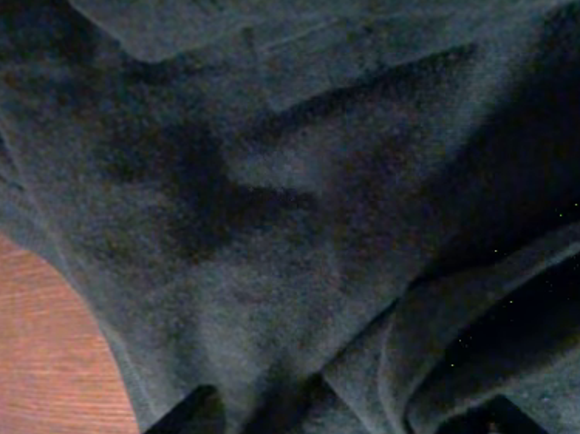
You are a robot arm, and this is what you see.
Question: What planar move lines the claw up with the dark garment at (416,187), no forward motion? In mm, please. Roughly is fine. Don't use digits.
Answer: Thirteen millimetres right, forty-one millimetres up

